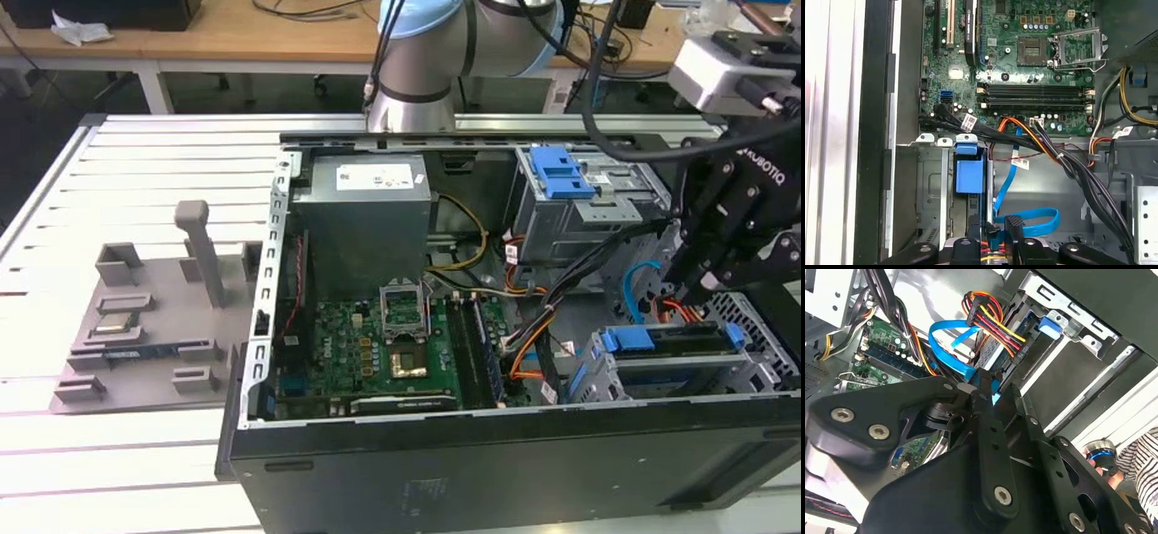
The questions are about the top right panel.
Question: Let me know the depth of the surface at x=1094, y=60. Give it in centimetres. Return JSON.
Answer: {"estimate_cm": 31.9}

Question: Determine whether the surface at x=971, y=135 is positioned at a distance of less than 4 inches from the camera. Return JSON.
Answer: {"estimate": false}

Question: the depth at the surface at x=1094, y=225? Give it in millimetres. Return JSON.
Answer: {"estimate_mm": 330}

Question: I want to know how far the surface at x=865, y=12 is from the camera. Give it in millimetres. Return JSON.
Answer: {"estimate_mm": 186}

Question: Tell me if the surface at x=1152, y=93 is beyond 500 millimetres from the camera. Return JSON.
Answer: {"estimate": false}

